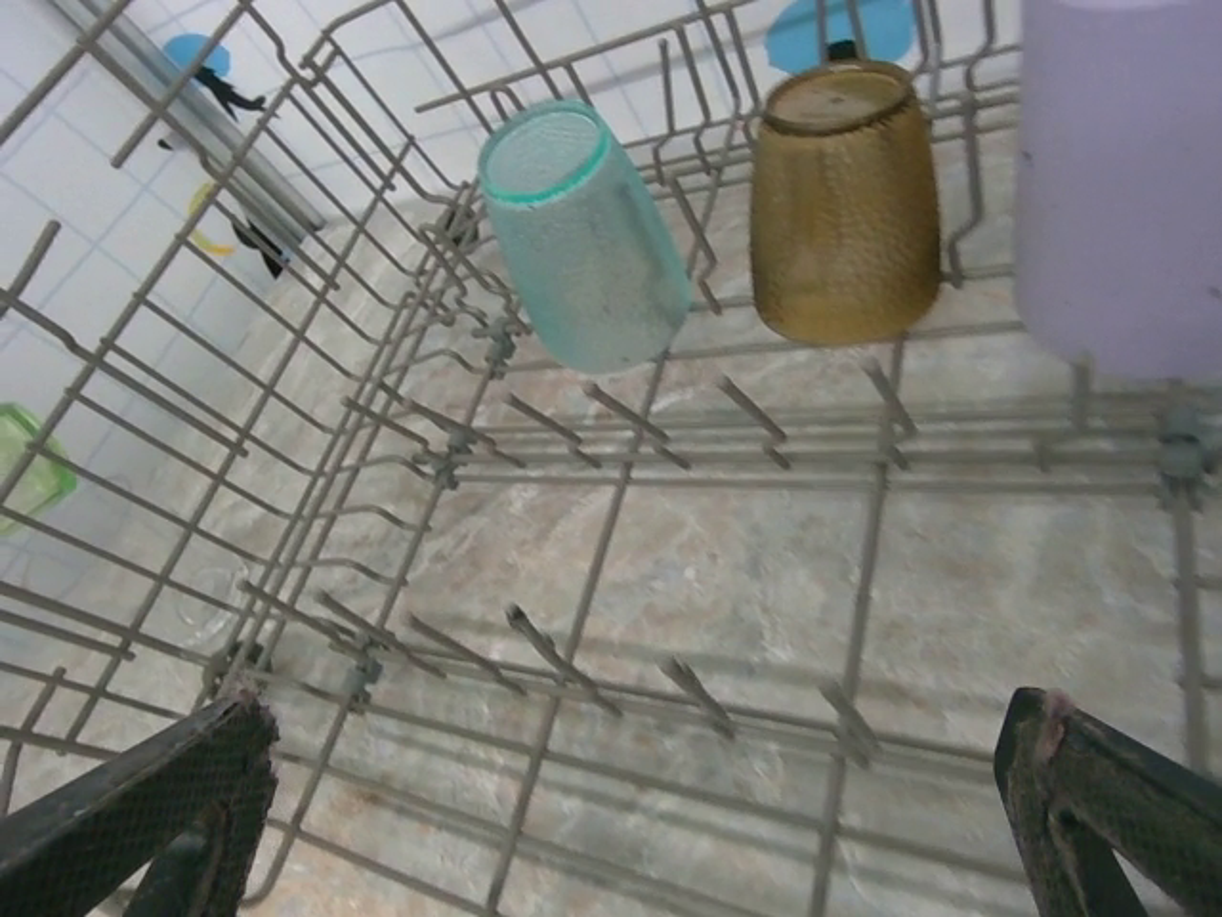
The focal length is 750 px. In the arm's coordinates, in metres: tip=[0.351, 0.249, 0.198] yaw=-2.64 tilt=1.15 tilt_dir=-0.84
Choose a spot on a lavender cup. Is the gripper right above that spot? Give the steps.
Lavender cup: pixel (1117, 182)
Spot straight below the gripper: (911, 899)
Gap right in the image ≈ 0.104 m
Gap up in the image ≈ 0.137 m
Image right, in the arm's axes = (cos(yaw), sin(yaw)) = (cos(-2.64), sin(-2.64)) = (-0.877, -0.481)
Image up, in the arm's axes = (-sin(yaw), cos(yaw)) = (0.481, -0.877)
Move = gap right * image right + gap up * image up = 0.104 * (-0.877, -0.481) + 0.137 * (0.481, -0.877) = (-0.025, -0.170) m
New position = tip + move = (0.351, 0.249) + (-0.025, -0.170) = (0.326, 0.079) m
Distance to move = sqrt((-0.025)^2 + (-0.170)^2) = 0.172 m
Lined up (within 0.02 m)? 0.172 >= 0.02, so no
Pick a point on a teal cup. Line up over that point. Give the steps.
Teal cup: pixel (583, 237)
Spot straight below the gripper: (911, 899)
Gap right in the image ≈ -0.053 m
Gap up in the image ≈ 0.211 m
Image right, in the arm's axes = (cos(yaw), sin(yaw)) = (cos(-2.64), sin(-2.64)) = (-0.877, -0.481)
Image up, in the arm's axes = (-sin(yaw), cos(yaw)) = (0.481, -0.877)
Move = gap right * image right + gap up * image up = -0.053 * (-0.877, -0.481) + 0.211 * (0.481, -0.877) = (0.148, -0.160) m
New position = tip + move = (0.351, 0.249) + (0.148, -0.160) = (0.499, 0.089) m
Distance to move = sqrt(0.148^2 + (-0.160)^2) = 0.218 m
Already lined up (within 0.02 m)? 0.218 >= 0.02, so no
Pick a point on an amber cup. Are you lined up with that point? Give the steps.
Amber cup: pixel (844, 201)
Spot straight below the gripper: (911, 899)
Gap right in the image ≈ 0.041 m, after correcting for the viewing angle (in raw pixels, the point is left of the landing spot)
Gap up in the image ≈ 0.185 m
Image right, in the arm's axes = (cos(yaw), sin(yaw)) = (cos(-2.64), sin(-2.64)) = (-0.877, -0.481)
Image up, in the arm's axes = (-sin(yaw), cos(yaw)) = (0.481, -0.877)
Move = gap right * image right + gap up * image up = 0.041 * (-0.877, -0.481) + 0.185 * (0.481, -0.877) = (0.053, -0.182) m
New position = tip + move = (0.351, 0.249) + (0.053, -0.182) = (0.404, 0.067) m
Distance to move = sqrt(0.053^2 + (-0.182)^2) = 0.190 m
Lined up (within 0.02 m)? 0.190 >= 0.02, so no
